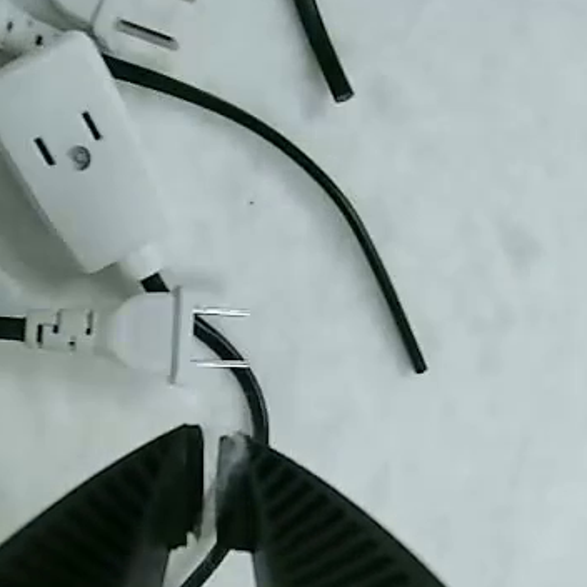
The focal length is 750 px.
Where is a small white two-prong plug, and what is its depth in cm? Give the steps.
Position in the image: (149, 334)
Edges: (131, 299), (144, 371)
Apparent size = √((144 − 131)² + (371 − 299)²) = 73 px
True size ≈ 1.7 cm
Depth = focal length × true size ÷ apparent size = 750 × 1.7 ÷ 73 = 17.5 cm
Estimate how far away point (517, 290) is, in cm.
20.6
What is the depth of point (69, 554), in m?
0.10
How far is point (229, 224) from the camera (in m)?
0.20
